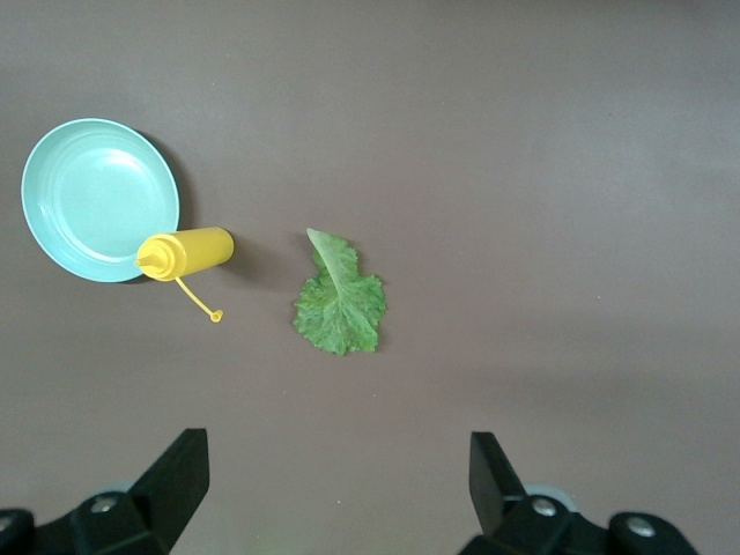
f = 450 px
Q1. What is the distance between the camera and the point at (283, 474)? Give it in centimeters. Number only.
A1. 62.7

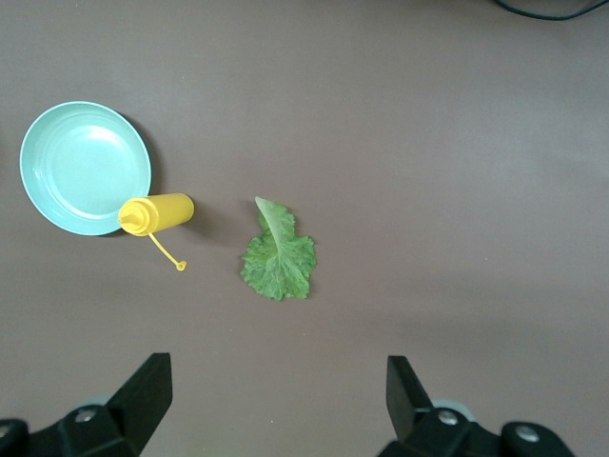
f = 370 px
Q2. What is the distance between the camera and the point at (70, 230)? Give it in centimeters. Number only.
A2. 56.2

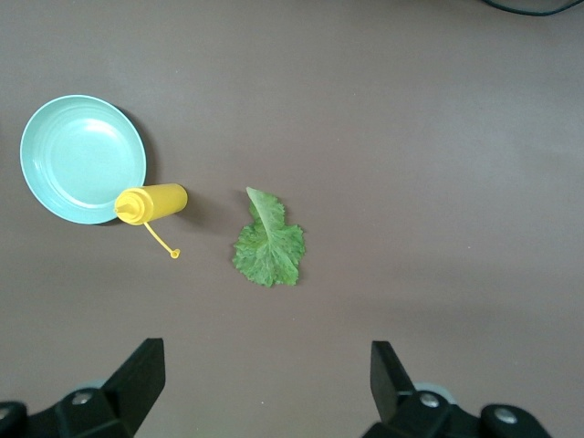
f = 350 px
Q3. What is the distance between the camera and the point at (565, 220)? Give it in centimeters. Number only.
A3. 56.3

